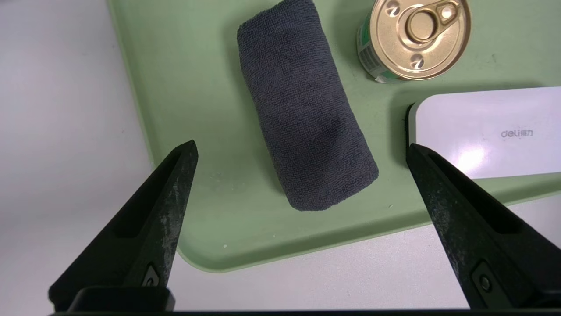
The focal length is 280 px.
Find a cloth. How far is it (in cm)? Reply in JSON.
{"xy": [307, 114], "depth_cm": 16.5}
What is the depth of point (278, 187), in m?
0.219
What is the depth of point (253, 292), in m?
0.227
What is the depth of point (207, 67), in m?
0.208
